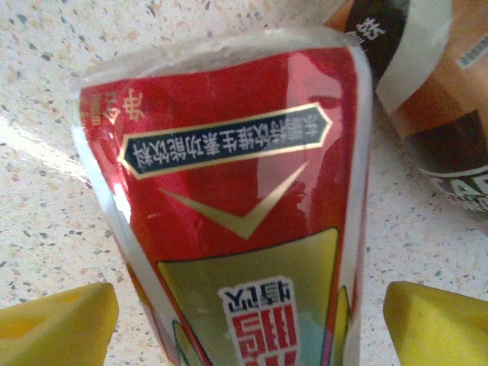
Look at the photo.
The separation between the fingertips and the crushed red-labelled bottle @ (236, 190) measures 4.9 cm.
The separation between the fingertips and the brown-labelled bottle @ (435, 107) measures 7.9 cm.
